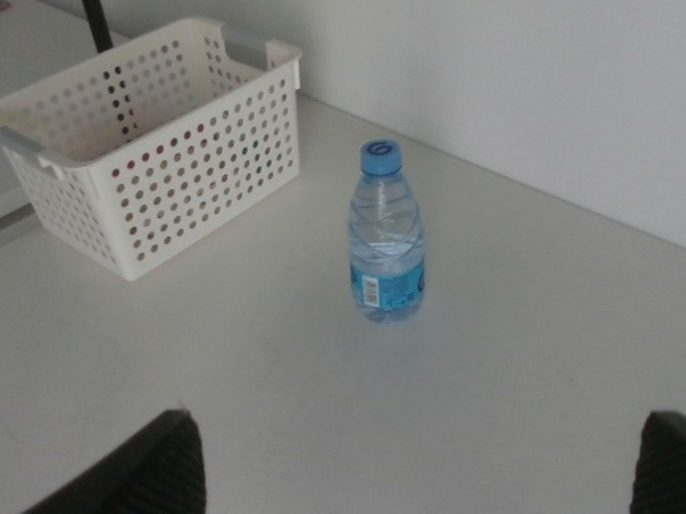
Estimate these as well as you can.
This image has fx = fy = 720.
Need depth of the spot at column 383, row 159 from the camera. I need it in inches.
Depth: 21.4 in.
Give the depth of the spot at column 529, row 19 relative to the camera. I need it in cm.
I'd say 66.5 cm.
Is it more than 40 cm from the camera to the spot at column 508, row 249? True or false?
true
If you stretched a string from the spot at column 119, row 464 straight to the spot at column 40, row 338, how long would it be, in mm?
About 624 mm apart.
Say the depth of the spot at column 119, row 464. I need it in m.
The spot at column 119, row 464 sits about 0.096 m away.
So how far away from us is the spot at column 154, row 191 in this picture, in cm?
That's 67.4 cm.
